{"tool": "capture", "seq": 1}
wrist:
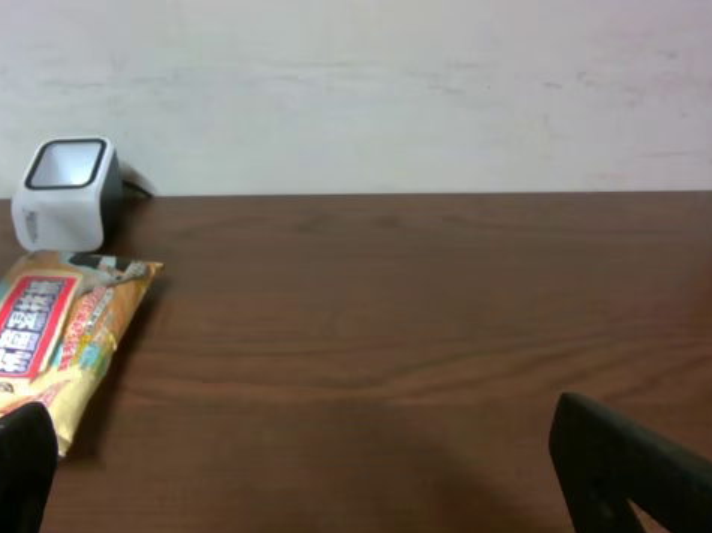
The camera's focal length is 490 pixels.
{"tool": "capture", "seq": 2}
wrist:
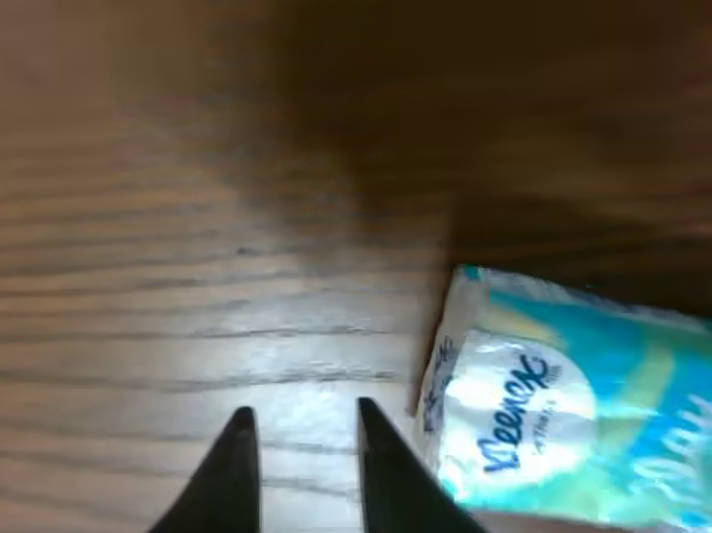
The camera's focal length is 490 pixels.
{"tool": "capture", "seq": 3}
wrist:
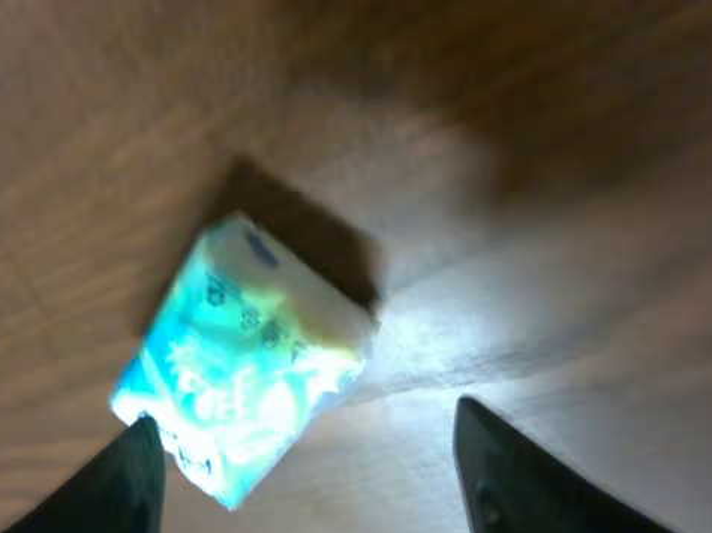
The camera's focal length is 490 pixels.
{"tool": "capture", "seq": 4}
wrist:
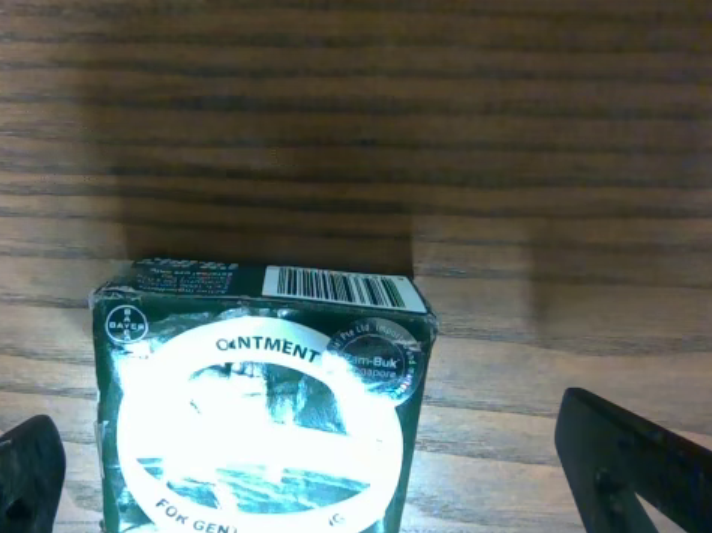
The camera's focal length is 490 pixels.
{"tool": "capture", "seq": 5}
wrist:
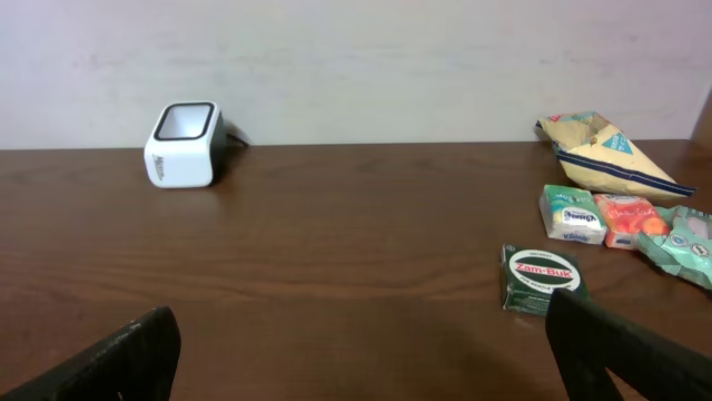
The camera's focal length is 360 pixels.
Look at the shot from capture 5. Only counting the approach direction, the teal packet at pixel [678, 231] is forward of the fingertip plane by 23 cm.
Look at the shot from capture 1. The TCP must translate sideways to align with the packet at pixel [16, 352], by 18 cm left.
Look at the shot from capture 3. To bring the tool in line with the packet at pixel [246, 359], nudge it left.
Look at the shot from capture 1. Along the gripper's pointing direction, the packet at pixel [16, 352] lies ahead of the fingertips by 18 cm.
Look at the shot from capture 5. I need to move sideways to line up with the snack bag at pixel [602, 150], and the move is 28 cm right.
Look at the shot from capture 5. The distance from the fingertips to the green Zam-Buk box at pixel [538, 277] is 26 cm.
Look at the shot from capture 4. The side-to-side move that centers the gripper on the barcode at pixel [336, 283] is 1 cm right.
